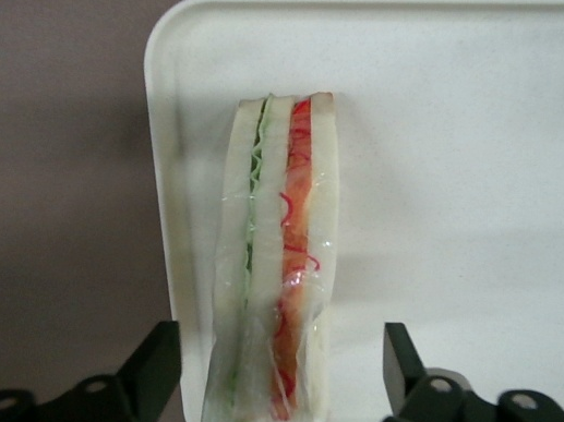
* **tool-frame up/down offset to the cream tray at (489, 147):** up: 0.068 meters
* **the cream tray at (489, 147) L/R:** right
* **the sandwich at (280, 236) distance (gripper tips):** 0.038 meters
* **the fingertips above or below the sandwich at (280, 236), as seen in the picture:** below
